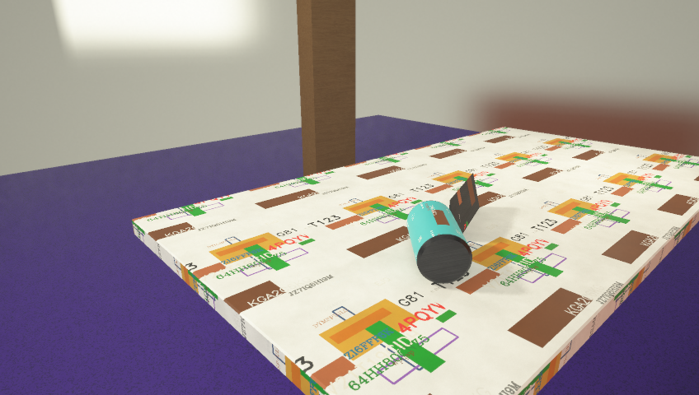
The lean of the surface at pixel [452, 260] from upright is 0°.
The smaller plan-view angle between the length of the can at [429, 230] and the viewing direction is 1°.
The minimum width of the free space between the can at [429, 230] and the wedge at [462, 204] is 0.8 cm.
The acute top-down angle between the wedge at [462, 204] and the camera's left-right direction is 63°.
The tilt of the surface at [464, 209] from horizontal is 75°.
